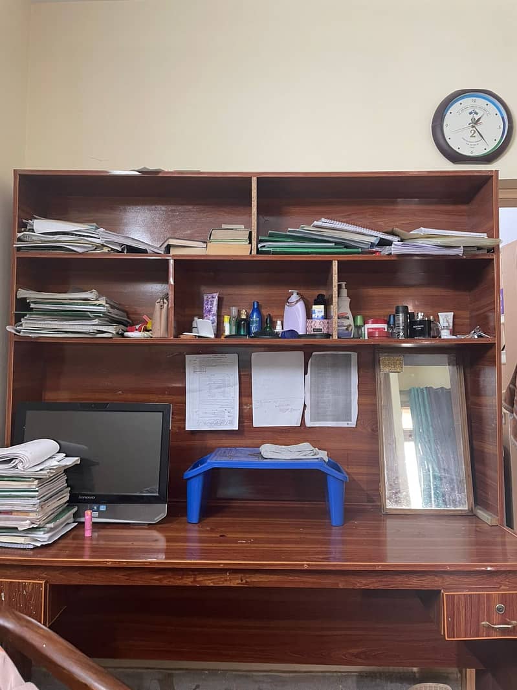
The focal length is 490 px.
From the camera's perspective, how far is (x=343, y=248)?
1.70 meters

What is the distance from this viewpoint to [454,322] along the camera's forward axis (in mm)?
1919

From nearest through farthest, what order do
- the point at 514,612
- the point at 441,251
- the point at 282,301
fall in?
the point at 514,612 < the point at 441,251 < the point at 282,301

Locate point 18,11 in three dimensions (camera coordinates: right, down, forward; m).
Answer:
(-0.94, -1.30, 1.92)

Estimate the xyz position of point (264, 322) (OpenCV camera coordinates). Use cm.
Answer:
(3, -9, 192)

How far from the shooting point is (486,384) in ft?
5.69

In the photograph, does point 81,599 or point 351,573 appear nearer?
point 351,573

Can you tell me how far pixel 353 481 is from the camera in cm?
190

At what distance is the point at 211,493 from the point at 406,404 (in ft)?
2.72

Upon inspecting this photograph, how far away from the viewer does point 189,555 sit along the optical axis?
1.37 meters

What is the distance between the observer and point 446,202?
1.93m

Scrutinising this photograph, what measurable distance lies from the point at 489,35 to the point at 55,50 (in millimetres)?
1751

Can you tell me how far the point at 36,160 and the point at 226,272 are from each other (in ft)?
2.95

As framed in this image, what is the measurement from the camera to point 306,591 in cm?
188

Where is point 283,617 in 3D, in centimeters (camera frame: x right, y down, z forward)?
(9, 103, 185)

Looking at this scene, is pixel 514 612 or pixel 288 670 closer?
pixel 514 612

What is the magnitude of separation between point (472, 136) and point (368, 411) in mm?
1154

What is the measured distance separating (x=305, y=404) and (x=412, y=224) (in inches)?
32.3

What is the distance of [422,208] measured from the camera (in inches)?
75.8

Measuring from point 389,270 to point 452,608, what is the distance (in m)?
1.13

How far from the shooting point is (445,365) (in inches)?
74.7

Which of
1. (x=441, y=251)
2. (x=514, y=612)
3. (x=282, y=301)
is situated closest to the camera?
(x=514, y=612)

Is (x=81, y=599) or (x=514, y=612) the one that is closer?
(x=514, y=612)
